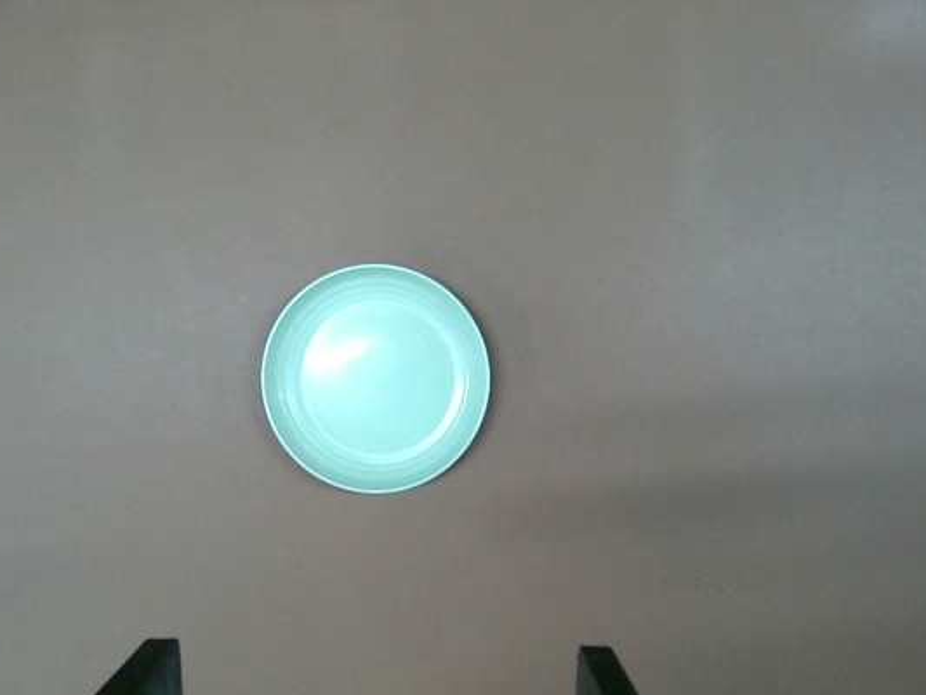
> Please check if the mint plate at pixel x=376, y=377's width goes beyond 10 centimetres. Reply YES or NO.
YES.
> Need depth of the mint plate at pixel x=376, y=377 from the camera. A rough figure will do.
24 inches.
